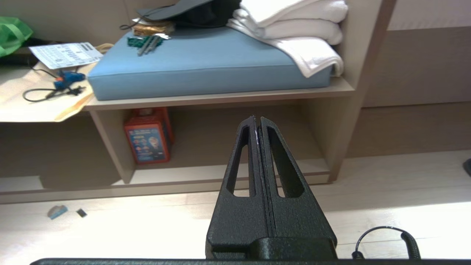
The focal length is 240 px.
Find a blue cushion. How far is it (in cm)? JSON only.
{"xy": [211, 61], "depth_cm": 69.0}
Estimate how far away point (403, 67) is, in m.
1.233
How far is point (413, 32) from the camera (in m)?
1.127
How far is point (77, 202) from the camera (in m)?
0.931
